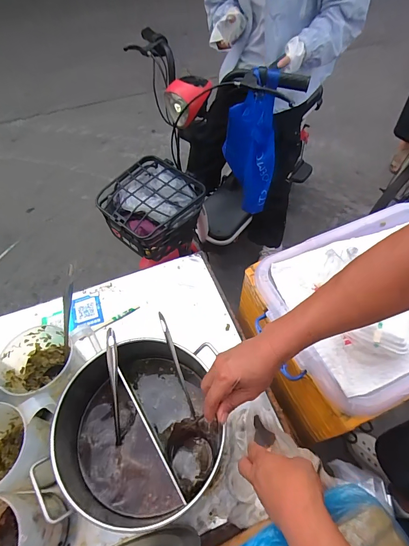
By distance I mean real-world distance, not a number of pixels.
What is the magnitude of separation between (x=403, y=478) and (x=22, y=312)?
926 mm

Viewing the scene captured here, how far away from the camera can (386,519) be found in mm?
368

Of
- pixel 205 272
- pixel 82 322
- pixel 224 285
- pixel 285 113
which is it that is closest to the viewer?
pixel 82 322

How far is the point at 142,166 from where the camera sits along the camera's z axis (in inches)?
45.35

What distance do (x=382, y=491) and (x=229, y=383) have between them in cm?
33.8

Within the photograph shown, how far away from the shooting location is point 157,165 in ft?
3.757

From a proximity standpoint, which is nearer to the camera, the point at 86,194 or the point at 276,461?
the point at 276,461

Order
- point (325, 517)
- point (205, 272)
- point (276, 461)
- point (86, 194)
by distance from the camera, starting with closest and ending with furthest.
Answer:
point (325, 517)
point (276, 461)
point (205, 272)
point (86, 194)

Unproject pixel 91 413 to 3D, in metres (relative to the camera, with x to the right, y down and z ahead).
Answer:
(-0.238, 0.296, 0.672)

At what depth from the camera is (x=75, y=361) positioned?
2.062ft

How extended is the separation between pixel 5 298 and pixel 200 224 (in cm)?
118.4

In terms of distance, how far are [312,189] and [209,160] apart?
0.808 m

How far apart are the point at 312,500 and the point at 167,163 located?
1058 millimetres

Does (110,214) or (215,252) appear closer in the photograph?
(110,214)

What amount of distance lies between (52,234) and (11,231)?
0.225 m

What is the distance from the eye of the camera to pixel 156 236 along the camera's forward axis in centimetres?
103.4

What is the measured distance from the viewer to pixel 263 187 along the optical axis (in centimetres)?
107.1

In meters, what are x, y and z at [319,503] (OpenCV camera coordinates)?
(0.123, 0.247, 0.348)

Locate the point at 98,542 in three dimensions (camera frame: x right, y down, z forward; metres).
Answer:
(-0.195, 0.496, 0.590)

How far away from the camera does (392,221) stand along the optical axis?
79.6 centimetres

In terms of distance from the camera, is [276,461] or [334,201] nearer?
[276,461]

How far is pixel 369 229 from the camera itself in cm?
78.7

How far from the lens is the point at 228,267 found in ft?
5.808
